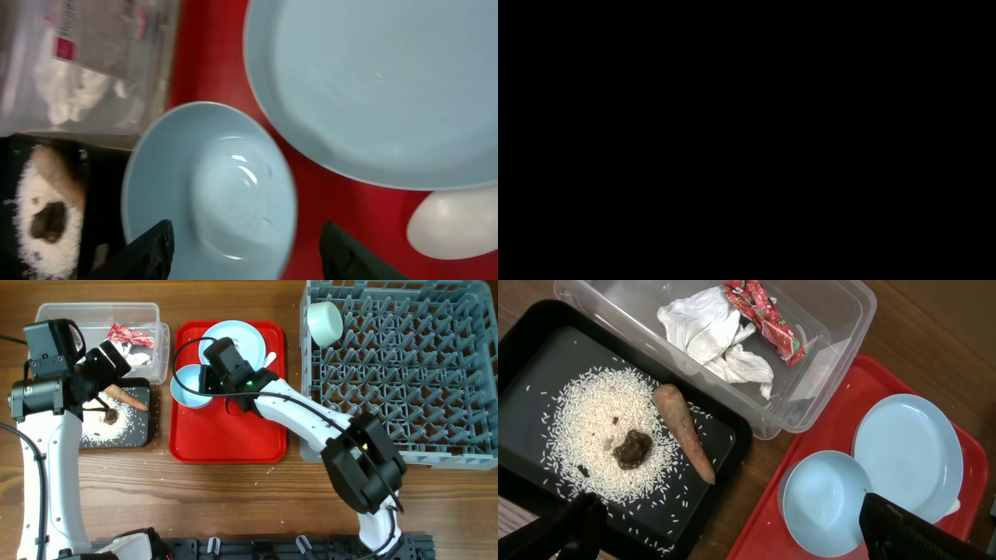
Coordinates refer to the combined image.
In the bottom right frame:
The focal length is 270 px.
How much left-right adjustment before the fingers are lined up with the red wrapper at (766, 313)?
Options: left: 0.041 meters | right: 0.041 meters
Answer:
right: 0.041 meters
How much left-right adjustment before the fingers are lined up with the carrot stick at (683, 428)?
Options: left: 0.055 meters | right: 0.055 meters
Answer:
left: 0.055 meters
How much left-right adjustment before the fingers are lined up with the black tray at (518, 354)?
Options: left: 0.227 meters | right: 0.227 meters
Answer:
left: 0.227 meters
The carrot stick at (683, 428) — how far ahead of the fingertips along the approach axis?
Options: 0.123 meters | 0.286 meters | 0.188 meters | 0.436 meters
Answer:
0.188 meters
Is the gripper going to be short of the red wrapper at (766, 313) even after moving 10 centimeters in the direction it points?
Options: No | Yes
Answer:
Yes
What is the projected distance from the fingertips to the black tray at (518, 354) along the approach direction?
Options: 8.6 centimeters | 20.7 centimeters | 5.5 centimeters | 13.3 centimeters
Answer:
20.7 centimeters
